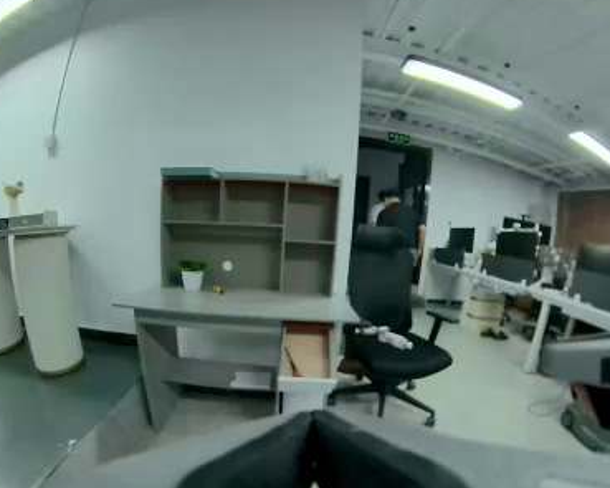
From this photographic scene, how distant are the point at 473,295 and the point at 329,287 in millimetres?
2438

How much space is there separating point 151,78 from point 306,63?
88.8 centimetres

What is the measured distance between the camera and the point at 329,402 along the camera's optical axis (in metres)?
1.295

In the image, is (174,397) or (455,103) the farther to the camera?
(455,103)

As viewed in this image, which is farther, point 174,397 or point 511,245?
point 511,245

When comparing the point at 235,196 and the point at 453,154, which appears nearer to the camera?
the point at 235,196

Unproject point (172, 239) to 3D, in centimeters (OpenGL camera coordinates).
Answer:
(-71.2, 4.4, -126.5)

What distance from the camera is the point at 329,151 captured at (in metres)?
1.294

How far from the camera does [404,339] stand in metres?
1.262

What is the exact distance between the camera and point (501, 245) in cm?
238.0

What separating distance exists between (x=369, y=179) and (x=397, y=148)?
69.3 centimetres

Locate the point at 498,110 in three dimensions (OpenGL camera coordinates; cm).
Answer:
(230.2, 171.3, -249.0)

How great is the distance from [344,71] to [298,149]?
20.83 inches

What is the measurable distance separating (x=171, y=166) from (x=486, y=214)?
4.600m

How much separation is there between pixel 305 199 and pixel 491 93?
1.930 metres

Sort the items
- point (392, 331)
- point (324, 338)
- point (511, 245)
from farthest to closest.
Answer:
point (511, 245)
point (392, 331)
point (324, 338)

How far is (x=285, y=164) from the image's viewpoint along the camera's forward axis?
128.8cm

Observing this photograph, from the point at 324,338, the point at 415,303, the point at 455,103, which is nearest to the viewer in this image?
the point at 324,338

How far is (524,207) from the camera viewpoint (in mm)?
3840

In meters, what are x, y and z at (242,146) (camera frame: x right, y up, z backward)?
(-0.322, 0.516, -1.274)

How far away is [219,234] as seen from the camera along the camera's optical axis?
1283mm

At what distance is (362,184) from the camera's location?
420.5 centimetres

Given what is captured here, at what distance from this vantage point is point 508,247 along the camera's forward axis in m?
2.262
